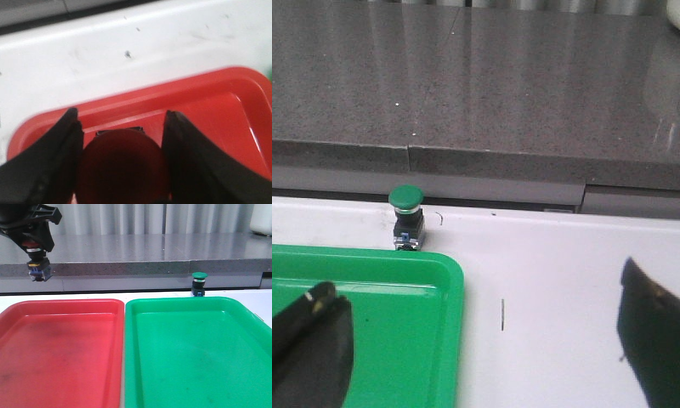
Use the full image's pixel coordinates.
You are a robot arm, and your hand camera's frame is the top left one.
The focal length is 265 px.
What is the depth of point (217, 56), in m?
0.307
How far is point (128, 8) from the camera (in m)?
0.331
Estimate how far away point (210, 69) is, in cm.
30.1
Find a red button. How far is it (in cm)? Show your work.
Location: (123, 171)
Edges: (78, 169), (167, 169)
Apparent size = 167 − 78 = 89 px
Physical size ≈ 3.5 cm
Depth = focal length × physical size ÷ apparent size = 265 × 3.5 ÷ 89 = 10.4 cm
